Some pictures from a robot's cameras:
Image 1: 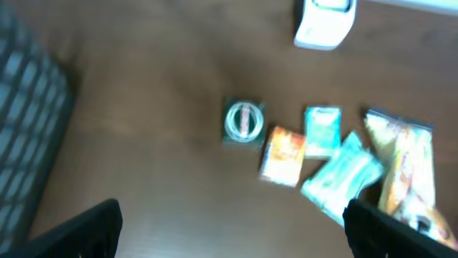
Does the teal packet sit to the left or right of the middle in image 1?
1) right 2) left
1
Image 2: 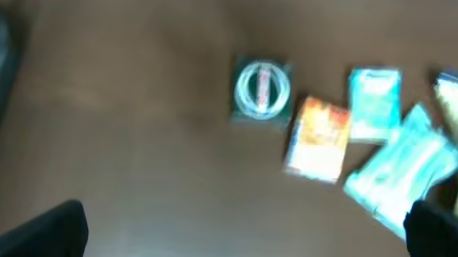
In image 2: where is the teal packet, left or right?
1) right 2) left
1
